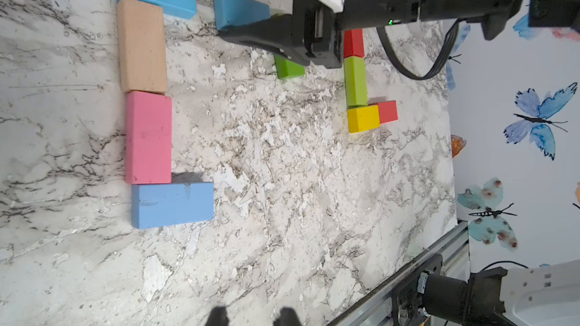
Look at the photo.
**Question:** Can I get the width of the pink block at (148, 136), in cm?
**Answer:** 3.0 centimeters

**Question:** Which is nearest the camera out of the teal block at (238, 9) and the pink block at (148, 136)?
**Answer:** The pink block

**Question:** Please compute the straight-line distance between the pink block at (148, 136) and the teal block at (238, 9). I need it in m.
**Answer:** 0.140 meters

